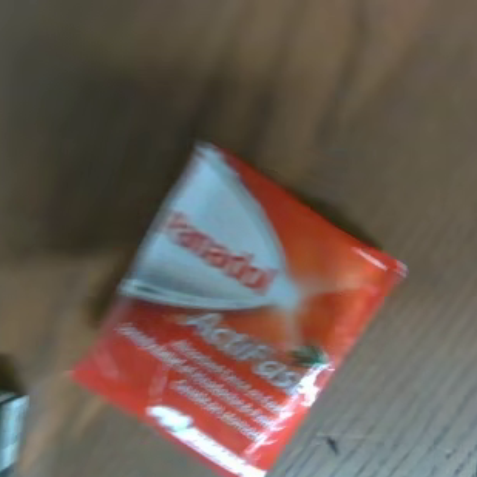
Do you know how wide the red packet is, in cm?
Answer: 6.8 cm
